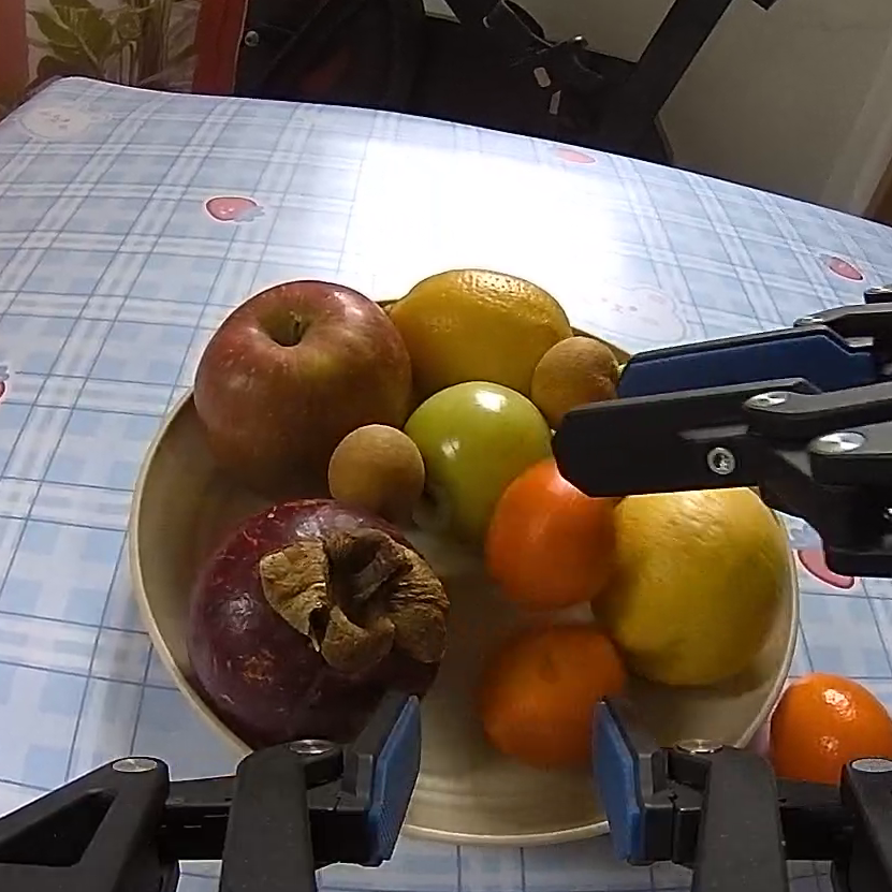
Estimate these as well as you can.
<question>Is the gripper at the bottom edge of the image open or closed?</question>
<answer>The gripper is open.</answer>
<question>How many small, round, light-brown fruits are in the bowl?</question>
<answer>Two fruits.</answer>
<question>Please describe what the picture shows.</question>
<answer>The picture shows assorted fruit in a shallow, light-coloured dish on a table with a checked covering, with black and blue robotic grippers nearby.</answer>
<question>Looking at the picture, what's the actual width of the red apple near <302, 380> (centimeters)?</question>
<answer>5.9</answer>
